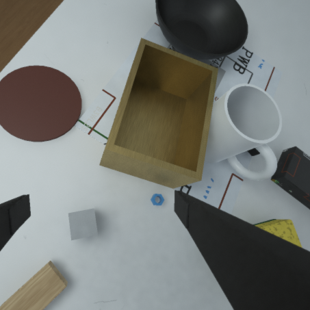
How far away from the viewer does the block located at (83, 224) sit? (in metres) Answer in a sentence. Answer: Its depth is about 0.189 m.
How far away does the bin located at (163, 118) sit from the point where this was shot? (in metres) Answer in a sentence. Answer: I'd estimate 0.277 m.
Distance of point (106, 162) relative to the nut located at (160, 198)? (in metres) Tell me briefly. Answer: approx 0.077 m
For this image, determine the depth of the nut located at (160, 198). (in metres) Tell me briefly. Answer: Looks like 0.245 m.
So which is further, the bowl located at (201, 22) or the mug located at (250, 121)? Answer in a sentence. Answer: The bowl is deeper.
